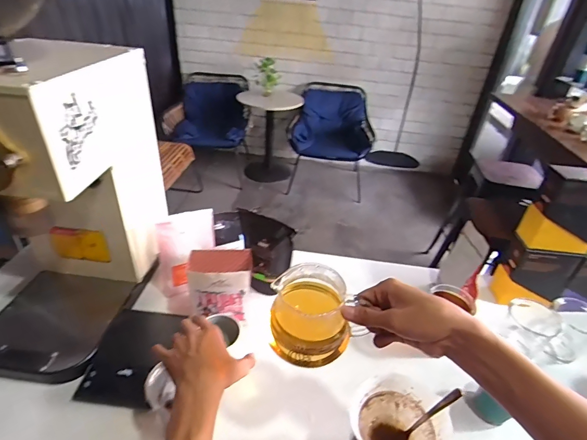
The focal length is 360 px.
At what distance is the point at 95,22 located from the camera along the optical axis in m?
1.884

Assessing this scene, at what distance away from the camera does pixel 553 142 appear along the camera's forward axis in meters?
1.304

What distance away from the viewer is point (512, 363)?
1.104 feet

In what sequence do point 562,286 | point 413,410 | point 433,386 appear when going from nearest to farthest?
point 413,410
point 433,386
point 562,286

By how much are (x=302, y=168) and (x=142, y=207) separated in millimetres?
1940

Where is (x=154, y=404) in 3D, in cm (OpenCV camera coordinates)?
(-19.1, 25.3, 49.0)

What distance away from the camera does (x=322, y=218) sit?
265.2 centimetres

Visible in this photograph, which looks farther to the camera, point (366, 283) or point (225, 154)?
point (225, 154)

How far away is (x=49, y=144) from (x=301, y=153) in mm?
2106

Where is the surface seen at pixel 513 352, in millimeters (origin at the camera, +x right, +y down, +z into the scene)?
(207, 125, 336)

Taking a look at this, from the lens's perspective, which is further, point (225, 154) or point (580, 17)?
point (225, 154)

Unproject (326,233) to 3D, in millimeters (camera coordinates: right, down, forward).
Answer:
(242, 102, 2648)

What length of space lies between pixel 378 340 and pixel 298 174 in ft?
7.412

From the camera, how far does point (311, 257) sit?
2.964 feet

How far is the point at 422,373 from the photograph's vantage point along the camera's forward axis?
651 millimetres

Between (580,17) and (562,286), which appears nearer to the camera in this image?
(562,286)

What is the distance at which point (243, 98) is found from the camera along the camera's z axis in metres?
2.659

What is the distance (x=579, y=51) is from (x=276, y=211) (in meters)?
1.946

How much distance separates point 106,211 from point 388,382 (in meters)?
0.587

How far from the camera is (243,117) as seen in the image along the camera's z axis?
2.744 meters

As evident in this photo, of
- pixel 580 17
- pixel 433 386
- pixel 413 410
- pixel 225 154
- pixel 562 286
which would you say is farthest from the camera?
pixel 225 154

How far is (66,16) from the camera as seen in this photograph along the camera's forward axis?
5.532ft

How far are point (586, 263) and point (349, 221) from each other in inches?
72.88
